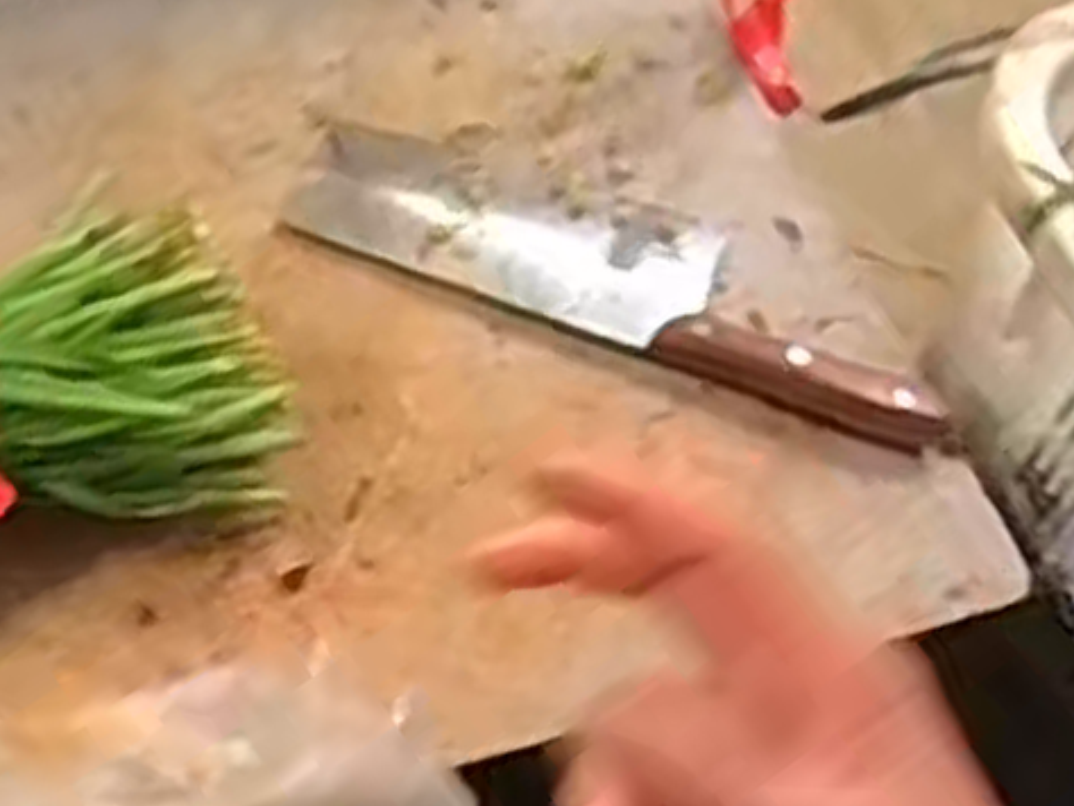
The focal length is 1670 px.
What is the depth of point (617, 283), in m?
0.69
